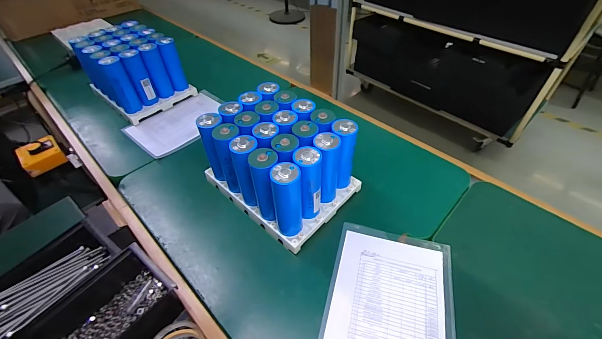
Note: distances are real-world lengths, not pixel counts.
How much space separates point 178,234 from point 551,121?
256.3cm

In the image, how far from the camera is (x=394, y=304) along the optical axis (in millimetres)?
398

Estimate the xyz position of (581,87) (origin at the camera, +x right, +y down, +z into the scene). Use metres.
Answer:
(2.055, -0.602, 2.079)

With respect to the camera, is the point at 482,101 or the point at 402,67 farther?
the point at 402,67

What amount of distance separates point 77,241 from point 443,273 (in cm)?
59.2

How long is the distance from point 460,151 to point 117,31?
1806 millimetres

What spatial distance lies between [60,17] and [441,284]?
4.609ft

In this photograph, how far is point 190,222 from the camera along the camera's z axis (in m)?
0.505

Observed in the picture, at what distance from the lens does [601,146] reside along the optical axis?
6.526ft

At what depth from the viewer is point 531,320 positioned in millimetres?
378

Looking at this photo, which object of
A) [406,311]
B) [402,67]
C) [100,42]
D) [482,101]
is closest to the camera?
[406,311]

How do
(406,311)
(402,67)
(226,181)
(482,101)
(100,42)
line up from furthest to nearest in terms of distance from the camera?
1. (402,67)
2. (482,101)
3. (100,42)
4. (226,181)
5. (406,311)

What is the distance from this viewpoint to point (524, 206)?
0.496 m

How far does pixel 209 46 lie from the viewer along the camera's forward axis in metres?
1.005

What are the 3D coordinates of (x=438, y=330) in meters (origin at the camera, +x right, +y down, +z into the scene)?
(0.177, 0.206, 0.374)

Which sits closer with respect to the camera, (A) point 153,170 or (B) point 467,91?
(A) point 153,170

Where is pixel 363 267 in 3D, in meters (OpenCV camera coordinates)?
(0.094, 0.146, 0.435)

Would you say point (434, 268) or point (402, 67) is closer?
point (434, 268)

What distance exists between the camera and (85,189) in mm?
701

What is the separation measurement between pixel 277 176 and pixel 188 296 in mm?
208

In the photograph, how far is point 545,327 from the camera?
1.219ft

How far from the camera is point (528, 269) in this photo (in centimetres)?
42.1

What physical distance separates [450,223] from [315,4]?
538 millimetres
